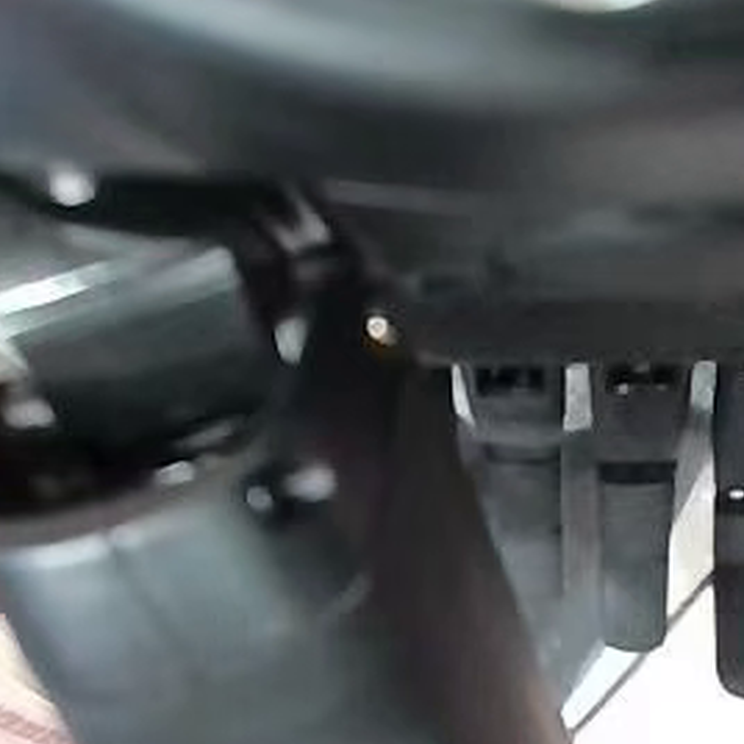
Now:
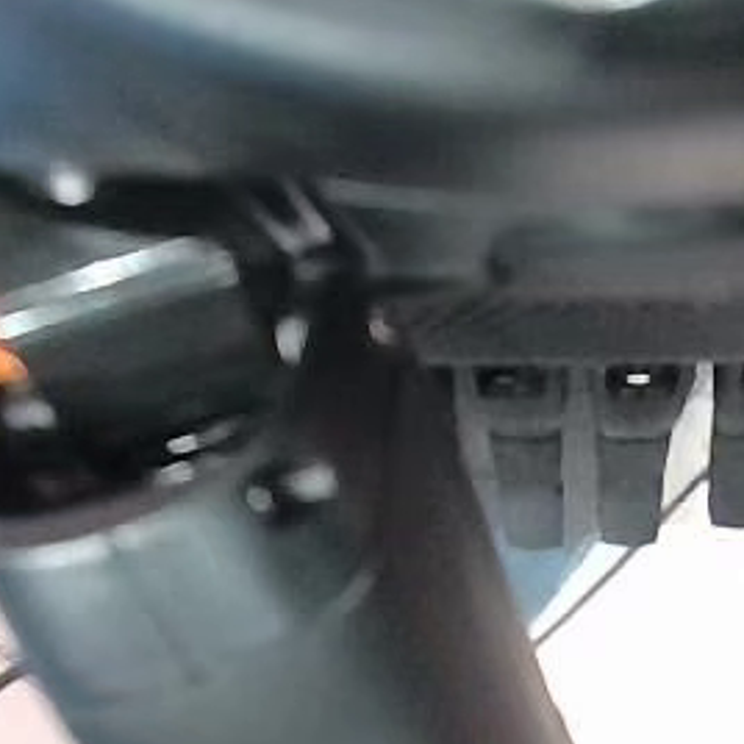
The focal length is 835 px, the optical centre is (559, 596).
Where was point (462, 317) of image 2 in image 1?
on the gripper
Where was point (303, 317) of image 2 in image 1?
on the gripper
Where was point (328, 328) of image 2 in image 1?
on the gripper
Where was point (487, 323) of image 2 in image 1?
on the gripper
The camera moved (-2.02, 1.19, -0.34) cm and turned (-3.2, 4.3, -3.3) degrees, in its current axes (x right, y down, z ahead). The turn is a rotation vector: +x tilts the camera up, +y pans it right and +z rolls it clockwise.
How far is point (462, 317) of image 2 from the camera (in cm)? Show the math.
In image 1: it moves with the camera, so can't triangulate
Depth ≈ 6.2 cm
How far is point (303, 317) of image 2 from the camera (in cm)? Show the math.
In image 1: it moves with the camera, so can't triangulate
Depth ≈ 5.2 cm
